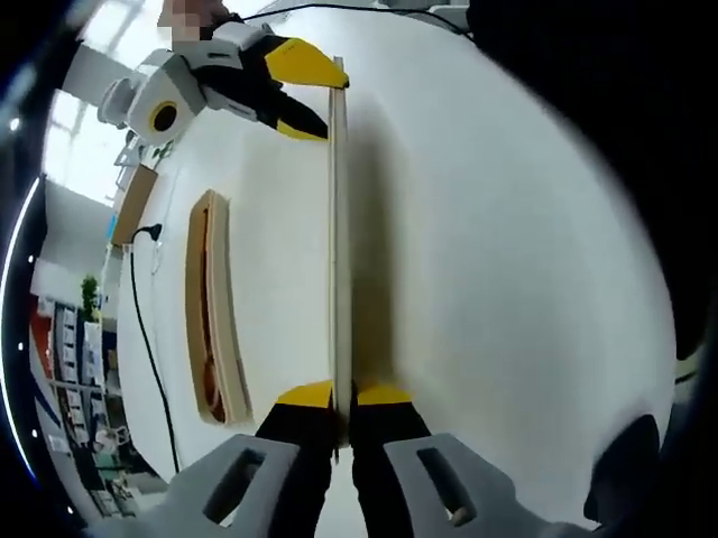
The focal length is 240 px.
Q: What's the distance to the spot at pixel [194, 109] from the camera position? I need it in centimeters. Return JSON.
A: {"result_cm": 13.7}
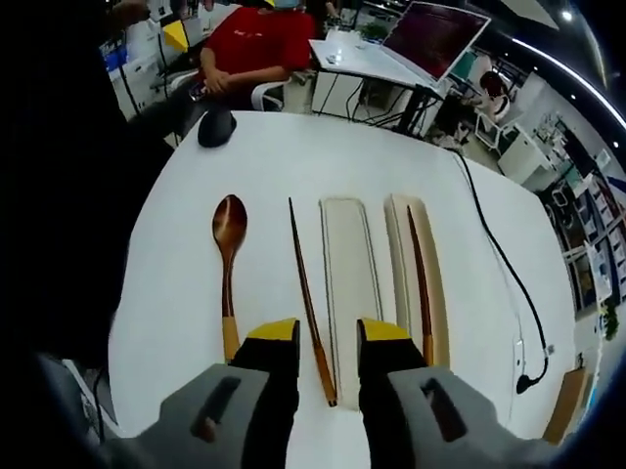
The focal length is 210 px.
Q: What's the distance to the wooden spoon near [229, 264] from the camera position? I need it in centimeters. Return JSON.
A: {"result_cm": 18.7}
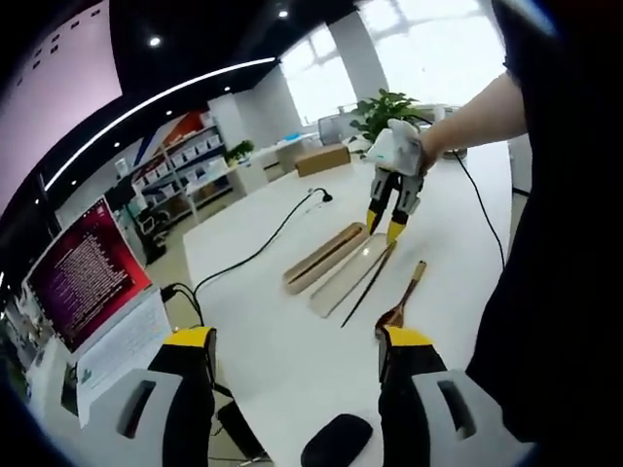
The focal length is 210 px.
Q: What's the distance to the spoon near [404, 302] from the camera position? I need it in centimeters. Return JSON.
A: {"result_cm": 29.8}
